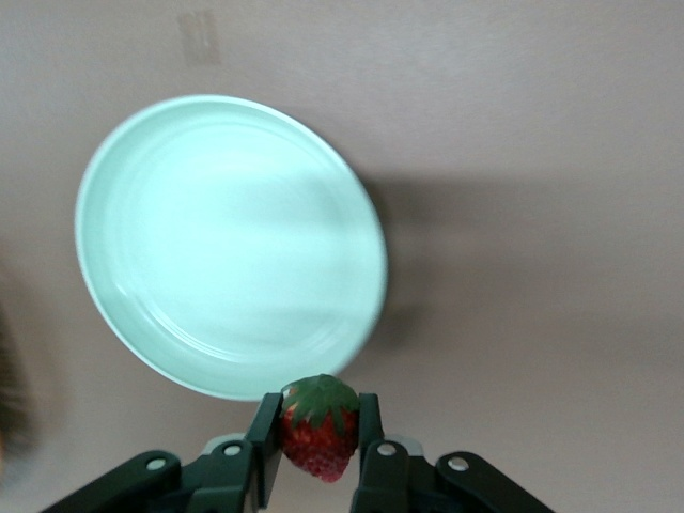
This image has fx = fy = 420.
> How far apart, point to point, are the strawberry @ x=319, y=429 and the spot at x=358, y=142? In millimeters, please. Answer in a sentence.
My estimate is 171 millimetres.
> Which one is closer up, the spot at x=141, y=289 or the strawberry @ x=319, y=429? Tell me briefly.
The strawberry @ x=319, y=429, it seems.
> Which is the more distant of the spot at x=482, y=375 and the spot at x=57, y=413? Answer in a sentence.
The spot at x=57, y=413 is farther.
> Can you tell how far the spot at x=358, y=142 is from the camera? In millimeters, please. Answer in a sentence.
It's about 250 millimetres away.
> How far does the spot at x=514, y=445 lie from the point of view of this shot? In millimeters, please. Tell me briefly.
Somewhere near 299 millimetres.
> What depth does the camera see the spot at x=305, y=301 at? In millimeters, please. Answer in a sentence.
The camera is 281 millimetres from the spot at x=305, y=301.
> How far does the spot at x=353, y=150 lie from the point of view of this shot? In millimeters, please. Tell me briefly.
Estimated at 251 millimetres.
